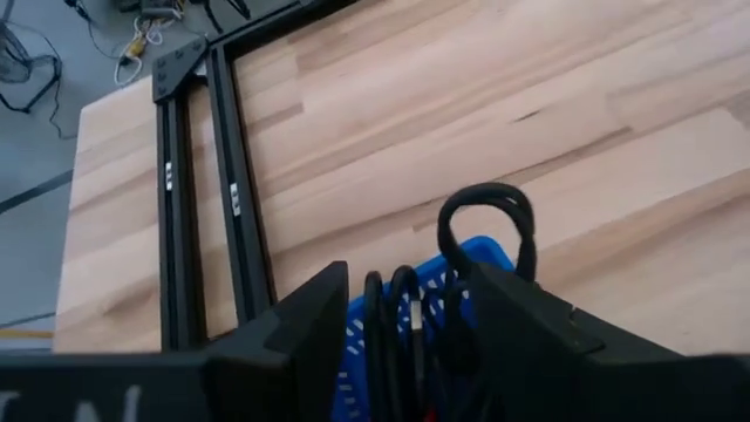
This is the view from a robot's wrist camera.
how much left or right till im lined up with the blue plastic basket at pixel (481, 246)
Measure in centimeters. For the blue plastic basket at pixel (481, 246): 3.7 cm to the right.
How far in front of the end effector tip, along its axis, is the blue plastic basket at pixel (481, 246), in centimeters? About 6.2 cm.
